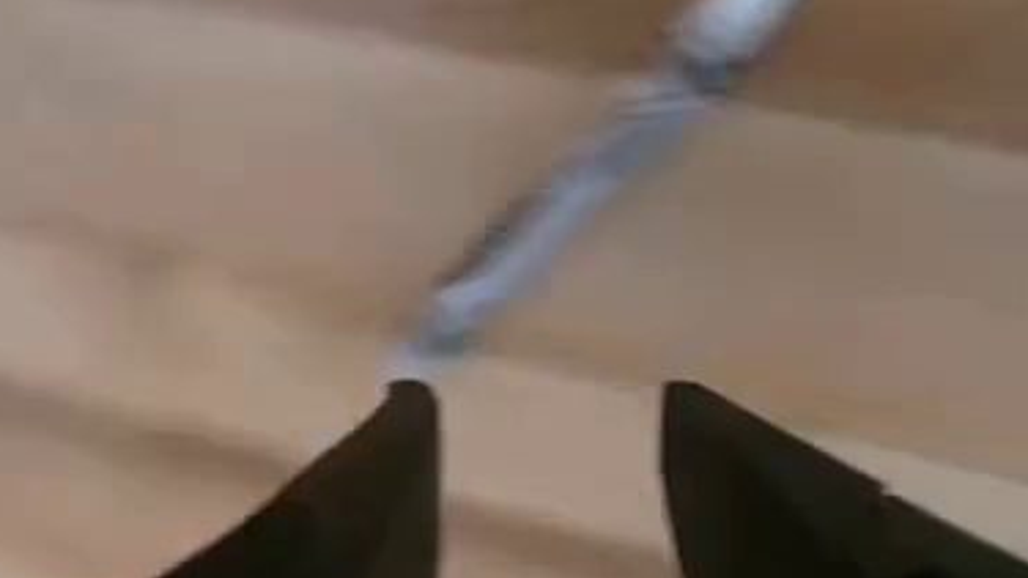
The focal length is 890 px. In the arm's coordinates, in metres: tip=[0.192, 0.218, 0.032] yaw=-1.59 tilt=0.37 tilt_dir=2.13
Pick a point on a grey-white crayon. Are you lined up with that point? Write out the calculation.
Grey-white crayon: pixel (601, 157)
Where the gripper would land: (627, 254)
Error right in the image ≈ -0.005 m
Error up in the image ≈ 0.017 m
Image right, in the arm's axes = (cos(yaw), sin(yaw)) = (cos(-1.59), sin(-1.59)) = (-0.019, -1.000)
Image up, in the arm's axes = (-sin(yaw), cos(yaw)) = (1.000, -0.019)
Move = error right × image right + error up × image up = -0.005 × (-0.019, -1.000) + 0.017 × (1.000, -0.019) = (0.017, 0.005) m
New position = tip + move = (0.192, 0.218) + (0.017, 0.005) = (0.209, 0.223) m
Distance to move = √(0.017² + 0.005²) = 0.018 m
Lined up (within 0.02 m)? 0.018 < 0.02, so yes
